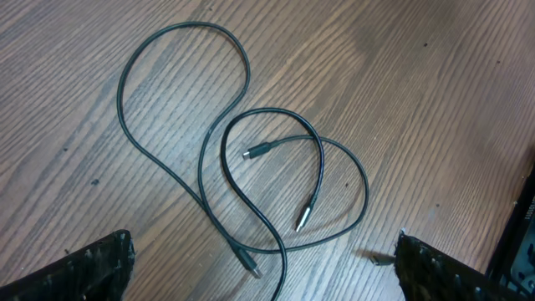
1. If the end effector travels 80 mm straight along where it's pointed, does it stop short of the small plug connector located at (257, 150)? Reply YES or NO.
YES
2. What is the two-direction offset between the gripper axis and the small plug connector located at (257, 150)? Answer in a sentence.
You'd move 12 mm to the left and 54 mm down.
